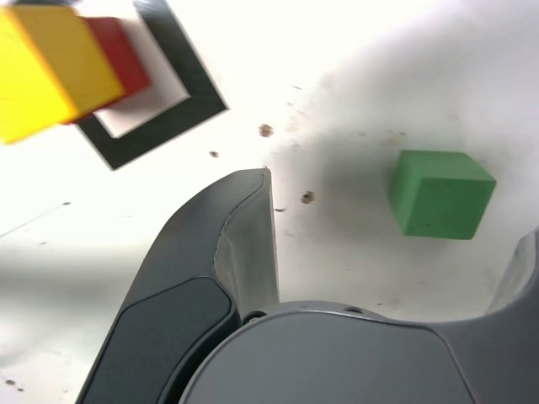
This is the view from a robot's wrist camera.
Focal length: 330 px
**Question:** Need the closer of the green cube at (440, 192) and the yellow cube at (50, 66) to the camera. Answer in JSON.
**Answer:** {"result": "yellow cube"}

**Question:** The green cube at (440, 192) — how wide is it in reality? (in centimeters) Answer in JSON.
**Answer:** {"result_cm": 5.9}

